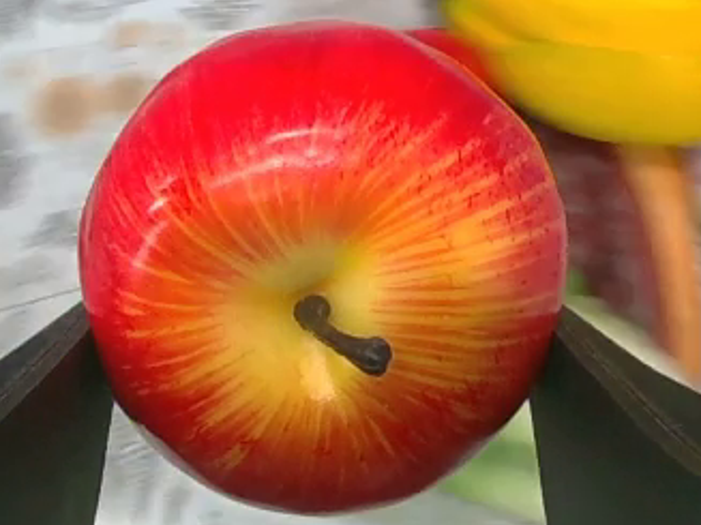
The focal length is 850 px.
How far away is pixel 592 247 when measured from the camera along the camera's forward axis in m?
0.39

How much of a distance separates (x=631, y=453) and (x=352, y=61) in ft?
0.21

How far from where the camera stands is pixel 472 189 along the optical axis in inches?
4.68

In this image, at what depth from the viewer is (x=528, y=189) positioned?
12.3 cm

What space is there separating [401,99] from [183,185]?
0.109 feet

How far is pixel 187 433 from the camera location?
0.12 meters

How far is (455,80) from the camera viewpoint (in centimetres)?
12.5

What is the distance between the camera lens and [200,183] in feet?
0.39

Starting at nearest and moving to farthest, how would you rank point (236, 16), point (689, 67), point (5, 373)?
1. point (5, 373)
2. point (689, 67)
3. point (236, 16)

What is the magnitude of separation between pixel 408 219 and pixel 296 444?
0.121ft

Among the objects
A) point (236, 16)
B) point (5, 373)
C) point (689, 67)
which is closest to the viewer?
point (5, 373)

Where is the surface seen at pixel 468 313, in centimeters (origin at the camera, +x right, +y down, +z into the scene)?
(1.7, 0.7, 12.0)

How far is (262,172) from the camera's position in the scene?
11.6 centimetres

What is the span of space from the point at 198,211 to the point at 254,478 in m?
0.04

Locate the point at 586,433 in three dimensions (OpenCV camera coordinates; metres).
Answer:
(0.032, 0.023, 0.116)

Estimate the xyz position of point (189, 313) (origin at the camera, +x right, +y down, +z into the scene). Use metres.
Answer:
(-0.023, 0.007, 0.120)

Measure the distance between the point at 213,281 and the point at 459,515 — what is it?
0.33m

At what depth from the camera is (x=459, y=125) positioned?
12.0 cm

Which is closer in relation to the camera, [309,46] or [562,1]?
[309,46]

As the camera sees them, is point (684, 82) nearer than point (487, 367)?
No

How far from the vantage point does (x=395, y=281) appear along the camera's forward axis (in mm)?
119

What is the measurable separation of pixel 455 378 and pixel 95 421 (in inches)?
2.15
